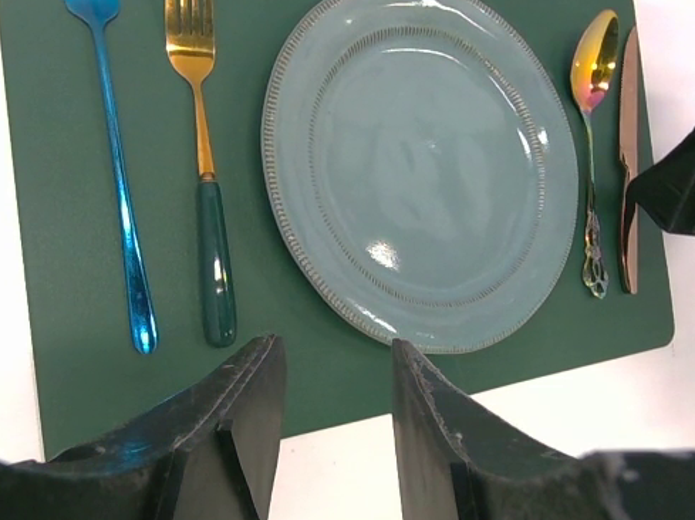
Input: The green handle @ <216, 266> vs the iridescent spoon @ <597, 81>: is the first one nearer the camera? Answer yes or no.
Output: yes
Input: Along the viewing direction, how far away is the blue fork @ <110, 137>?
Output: Approximately 265 millimeters.
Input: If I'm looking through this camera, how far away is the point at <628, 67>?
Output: Around 443 millimeters.
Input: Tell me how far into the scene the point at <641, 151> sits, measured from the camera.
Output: It's 446 millimeters away.
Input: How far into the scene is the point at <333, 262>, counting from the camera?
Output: I'd estimate 296 millimeters.
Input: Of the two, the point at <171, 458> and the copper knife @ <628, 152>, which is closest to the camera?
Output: The point at <171, 458> is nearer.
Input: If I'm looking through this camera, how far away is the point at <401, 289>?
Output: The depth is 318 millimeters.
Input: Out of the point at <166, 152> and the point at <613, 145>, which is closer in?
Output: The point at <166, 152>.
